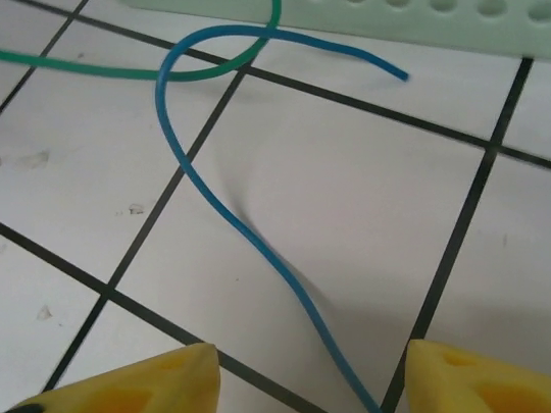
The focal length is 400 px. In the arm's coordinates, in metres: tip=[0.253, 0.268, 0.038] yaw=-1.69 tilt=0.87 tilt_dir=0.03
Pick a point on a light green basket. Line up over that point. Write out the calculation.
Light green basket: at (550, 11)
Where the gripper would land: (329, 367)
Offset right in the image: about 0.074 m
Offset up in the image: about 0.095 m
Image right, in the arm's axes = (cos(yaw), sin(yaw)) = (cos(-1.69), sin(-1.69)) = (-0.119, -0.993)
Image up, in the arm's axes = (-sin(yaw), cos(yaw)) = (0.993, -0.119)
Move = offset right * image right + offset up * image up = 0.074 * (-0.119, -0.993) + 0.095 * (0.993, -0.119) = (0.086, -0.085) m
Goal = tip + move = (0.253, 0.268) + (0.086, -0.085) = (0.339, 0.183) m
Length of the move = sqrt(0.086^2 + (-0.085)^2) = 0.121 m
Lined up before the move (within 0.02 m)? 0.121 >= 0.02, so no
